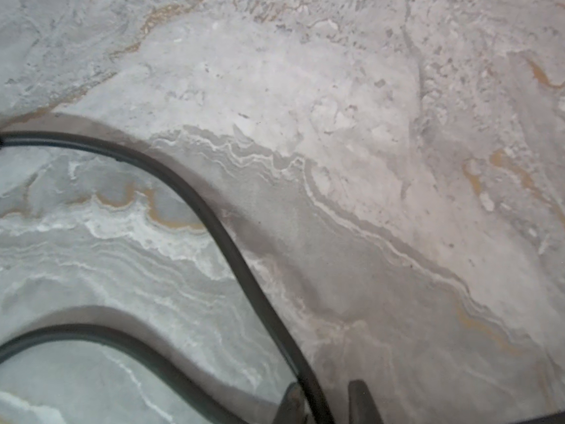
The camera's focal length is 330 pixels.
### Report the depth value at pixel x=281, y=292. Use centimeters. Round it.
11 cm

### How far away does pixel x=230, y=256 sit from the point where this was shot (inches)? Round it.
5 in

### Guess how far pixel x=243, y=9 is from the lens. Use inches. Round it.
5 in

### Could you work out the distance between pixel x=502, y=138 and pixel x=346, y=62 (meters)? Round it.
0.06 m

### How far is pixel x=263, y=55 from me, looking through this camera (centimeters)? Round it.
13 cm

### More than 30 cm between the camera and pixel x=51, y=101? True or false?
false

